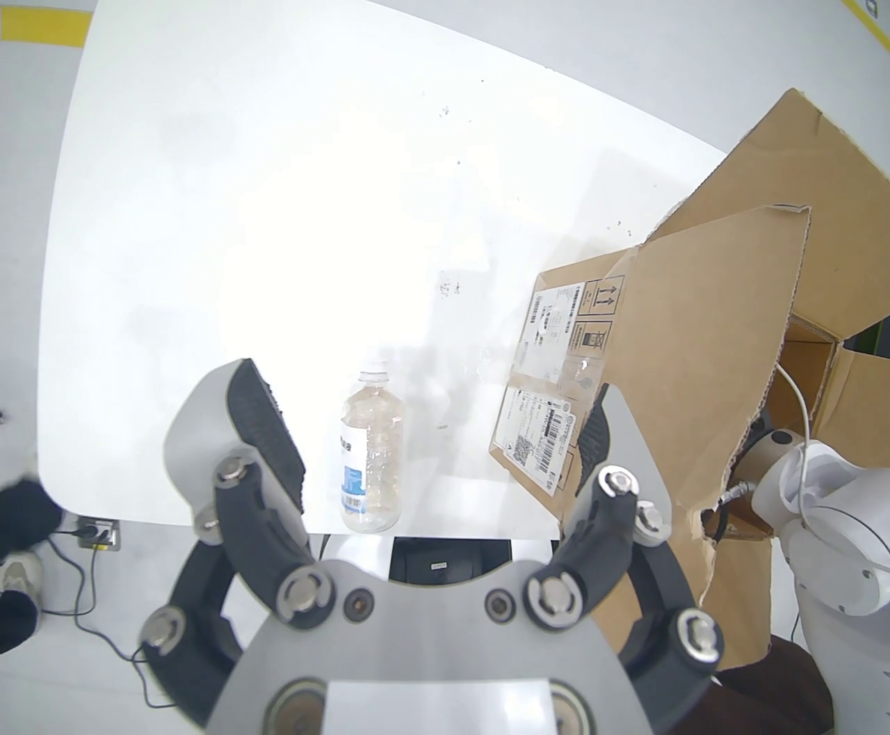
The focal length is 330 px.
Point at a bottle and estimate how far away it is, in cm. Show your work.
Location: (372, 414)
Opposite edges: (369, 532), (373, 360)
Size in pixels = sqrt((373 - 369)^2 + (532 - 360)^2) = 172 px
Physical size ≈ 18.5 cm
Depth = focal length * physical size / size in pixels = 330 * 18.5 / 172 = 35.5 cm
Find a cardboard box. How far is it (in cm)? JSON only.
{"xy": [687, 320], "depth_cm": 18.8}
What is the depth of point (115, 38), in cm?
27.6
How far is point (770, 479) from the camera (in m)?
0.249
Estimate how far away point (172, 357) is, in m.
0.332
